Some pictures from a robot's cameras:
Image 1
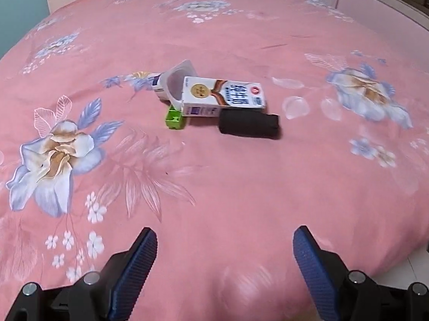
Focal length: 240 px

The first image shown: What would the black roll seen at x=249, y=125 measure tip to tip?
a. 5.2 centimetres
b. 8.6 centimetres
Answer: b
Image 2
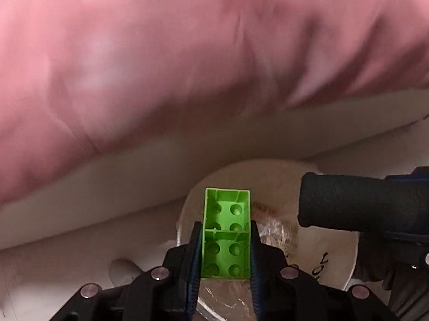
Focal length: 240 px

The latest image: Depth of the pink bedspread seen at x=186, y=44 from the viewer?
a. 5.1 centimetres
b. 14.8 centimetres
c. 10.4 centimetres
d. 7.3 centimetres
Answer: d
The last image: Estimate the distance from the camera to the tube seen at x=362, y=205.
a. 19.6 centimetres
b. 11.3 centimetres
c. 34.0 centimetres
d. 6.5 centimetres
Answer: b
